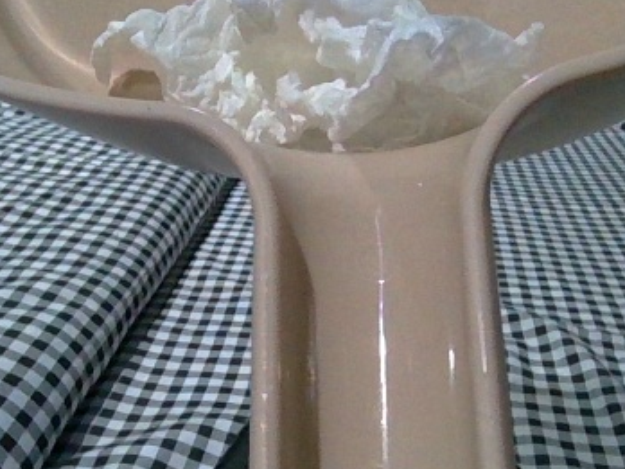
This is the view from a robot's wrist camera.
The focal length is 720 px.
Need the closer of the trash at (309, 49) and the dustpan handle at (378, 441) to the camera. -> The dustpan handle
Need the closer of the point at (221, 415) and the point at (473, 49) to the camera. -> The point at (473, 49)
Need the closer of the point at (85, 220) and the point at (363, 207) to the camera. -> The point at (363, 207)
Need the closer of the point at (342, 398) and the point at (9, 47) to the camera. -> The point at (342, 398)
What's the distance from my viewpoint to the point at (442, 322)? A rough figure will do. -> Approx. 86 mm
